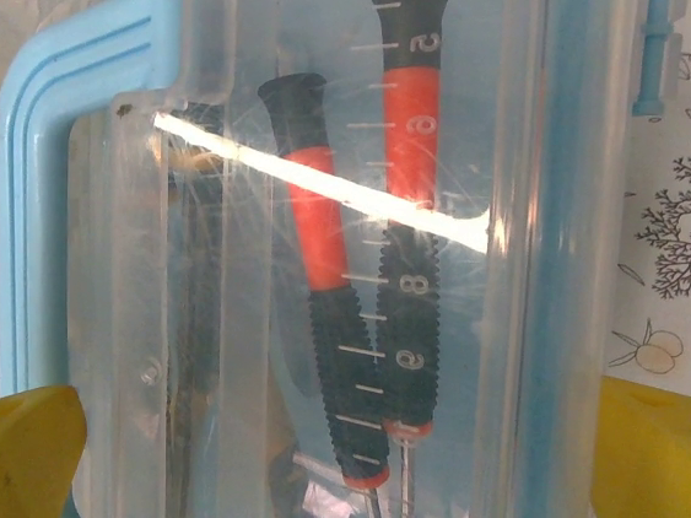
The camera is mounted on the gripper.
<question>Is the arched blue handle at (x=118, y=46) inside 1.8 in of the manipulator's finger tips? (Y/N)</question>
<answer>N</answer>
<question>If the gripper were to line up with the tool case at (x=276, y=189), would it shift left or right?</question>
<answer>The answer is left.</answer>
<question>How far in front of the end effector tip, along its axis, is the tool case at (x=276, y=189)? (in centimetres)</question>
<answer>About 4.6 cm along the axis.</answer>
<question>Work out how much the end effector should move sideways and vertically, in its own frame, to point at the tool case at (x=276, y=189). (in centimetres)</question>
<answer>Move 1.1 cm left and 2.7 cm up.</answer>
